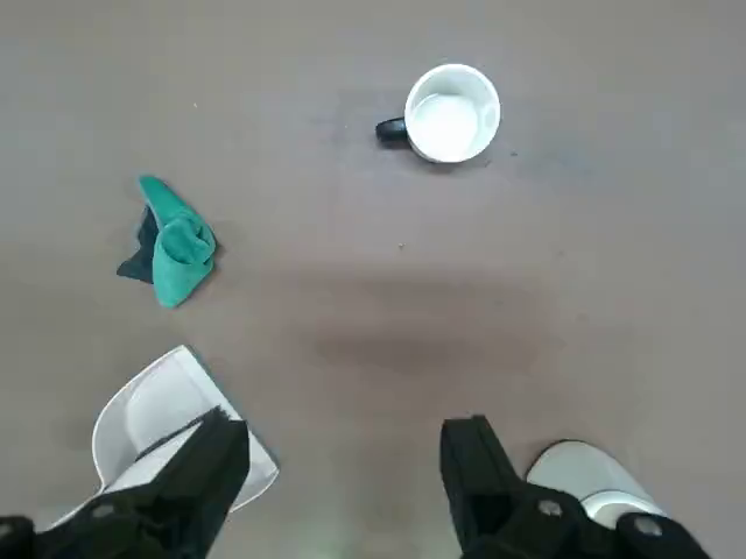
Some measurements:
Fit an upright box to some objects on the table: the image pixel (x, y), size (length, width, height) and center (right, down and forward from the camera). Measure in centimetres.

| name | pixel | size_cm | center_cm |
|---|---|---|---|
| white mug | [452, 111] | [11.1, 9.7, 8.1] | [7.6, -17.0, 49.3] |
| teal cloth | [184, 250] | [15.7, 7.7, 5.5] | [-23.2, -4.8, 53.9] |

